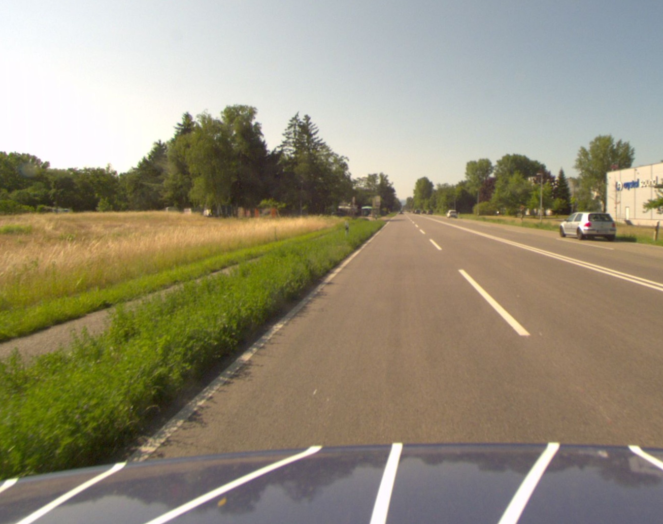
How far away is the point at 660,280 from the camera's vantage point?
9.11 m

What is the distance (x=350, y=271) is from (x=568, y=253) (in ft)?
25.5

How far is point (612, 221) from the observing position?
19.0 metres

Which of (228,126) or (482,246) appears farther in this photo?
(228,126)

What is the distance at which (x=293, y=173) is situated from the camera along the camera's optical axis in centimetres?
6851

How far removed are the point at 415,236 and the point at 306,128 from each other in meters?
49.0

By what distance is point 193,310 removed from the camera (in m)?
7.38

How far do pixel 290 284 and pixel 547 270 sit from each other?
6.55m

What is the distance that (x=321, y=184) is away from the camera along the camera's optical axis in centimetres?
6713

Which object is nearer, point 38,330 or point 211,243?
point 38,330

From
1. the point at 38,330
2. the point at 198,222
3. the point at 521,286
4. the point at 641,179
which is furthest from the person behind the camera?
the point at 641,179

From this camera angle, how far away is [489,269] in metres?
11.8

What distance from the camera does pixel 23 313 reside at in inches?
347

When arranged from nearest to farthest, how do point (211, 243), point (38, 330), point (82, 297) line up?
point (38, 330) → point (82, 297) → point (211, 243)

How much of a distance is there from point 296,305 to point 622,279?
22.7 ft

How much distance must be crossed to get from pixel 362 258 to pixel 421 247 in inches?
166

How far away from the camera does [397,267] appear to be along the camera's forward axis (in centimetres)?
1317

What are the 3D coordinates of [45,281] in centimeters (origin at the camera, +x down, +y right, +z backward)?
(29, -525, -962)

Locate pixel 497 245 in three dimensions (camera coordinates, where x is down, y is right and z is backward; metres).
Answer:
(-0.67, 6.95, -18.47)

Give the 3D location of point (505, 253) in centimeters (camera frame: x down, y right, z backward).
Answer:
(-27, 604, -1525)

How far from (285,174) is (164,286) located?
59.5 meters

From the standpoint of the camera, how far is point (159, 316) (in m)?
6.79

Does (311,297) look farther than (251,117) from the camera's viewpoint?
No
